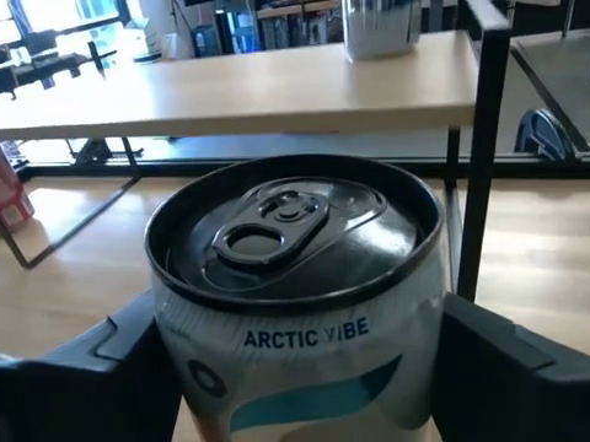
### Guess how far the can at column 295, row 301 is from the lens.
Approximately 2.4 inches

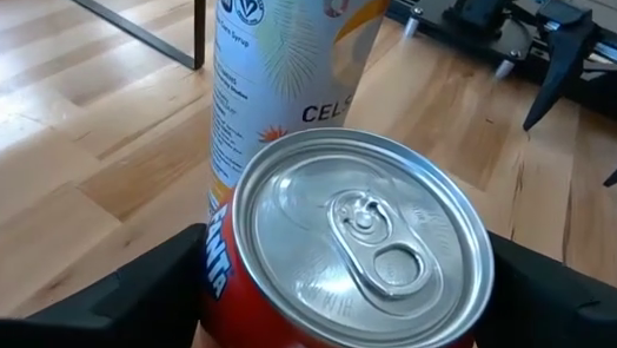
### Guess how far the surface at column 590, row 112 is from the lens.
Approximately 16.0 inches

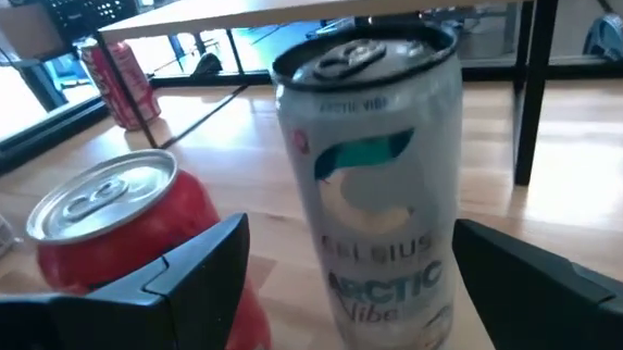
### Guess how far the surface at column 54, row 175 is from the lens.
Approximately 18.0 inches

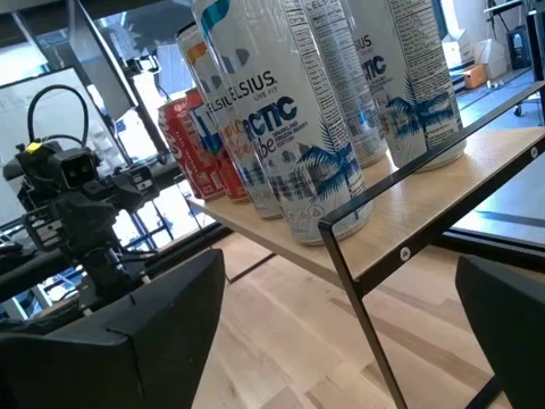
### Guess how far the surface at column 177, row 264 is from the lens.
Approximately 29.2 inches

